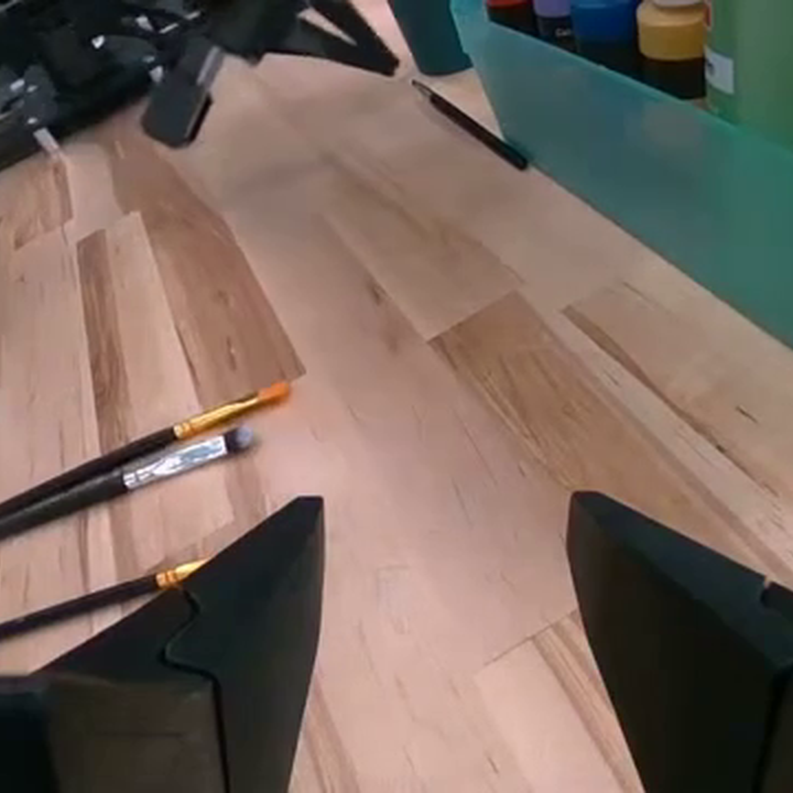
Relative to the end effector, the long dark handle at (148, 443) falls on the left.
In the pointing direction, the distance still to close between the jaws and the long dark handle at (148, 443) is 15.5 cm.
